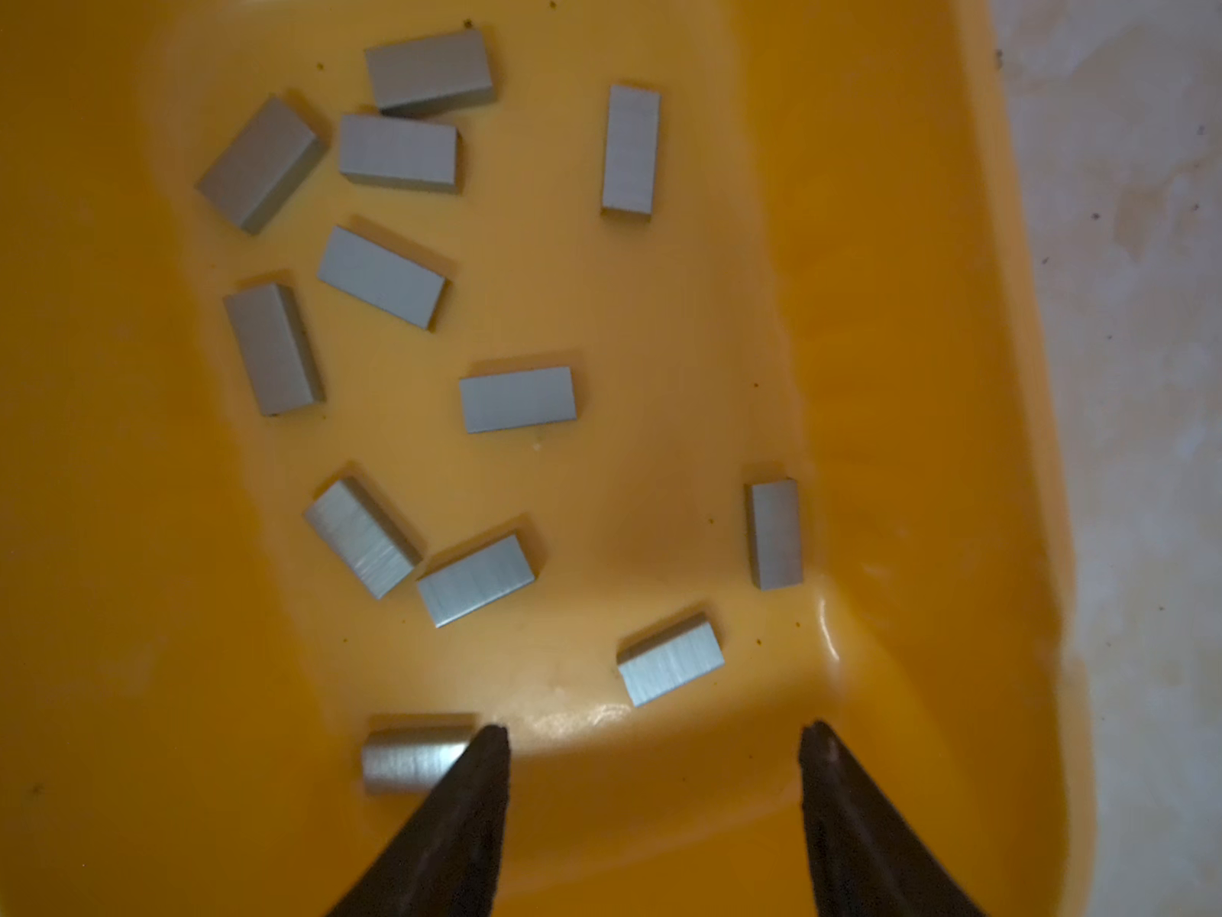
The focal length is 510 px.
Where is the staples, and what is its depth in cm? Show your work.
Pixel: (517, 398)
Edges: (462, 406), (574, 392)
Size in the image = √((574 − 462)² + (406 − 392)²) = 113 px
True size ≈ 2.7 cm
Depth = focal length × true size ÷ size in the image = 510 × 2.7 ÷ 113 = 12.2 cm
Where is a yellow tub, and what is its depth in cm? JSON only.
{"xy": [82, 476], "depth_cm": 8.9}
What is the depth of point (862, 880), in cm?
6.4
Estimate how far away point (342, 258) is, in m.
0.121
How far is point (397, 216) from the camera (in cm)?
12.5
